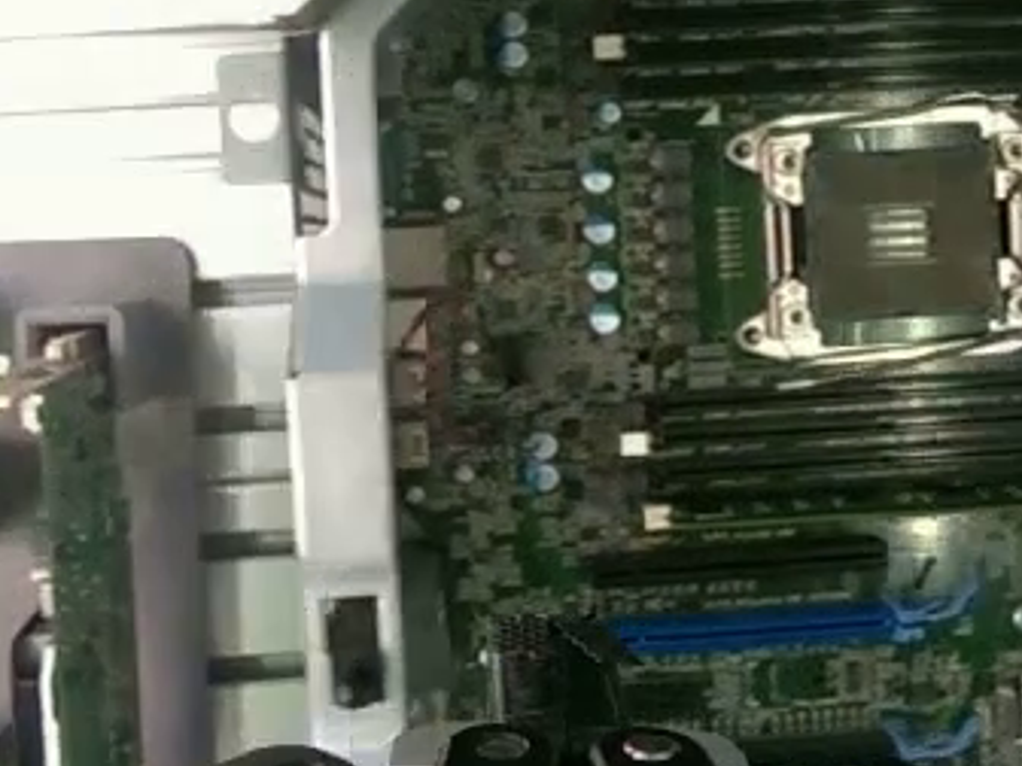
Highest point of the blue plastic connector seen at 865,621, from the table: 2.5 centimeters
